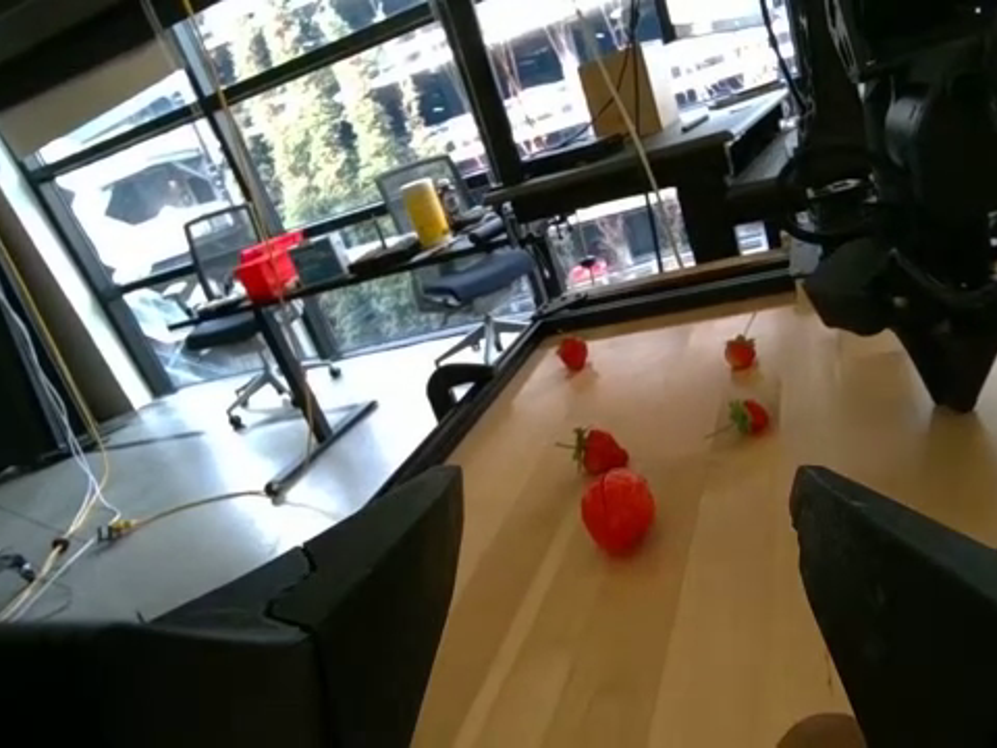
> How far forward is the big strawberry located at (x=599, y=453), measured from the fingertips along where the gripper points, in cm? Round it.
Approximately 35 cm.
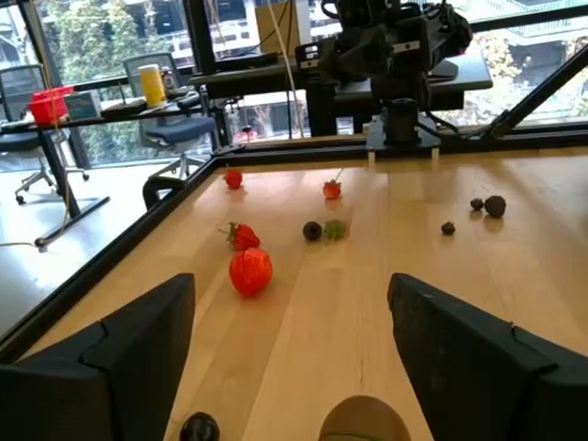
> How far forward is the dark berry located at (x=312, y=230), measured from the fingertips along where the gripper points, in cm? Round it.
Approximately 37 cm.
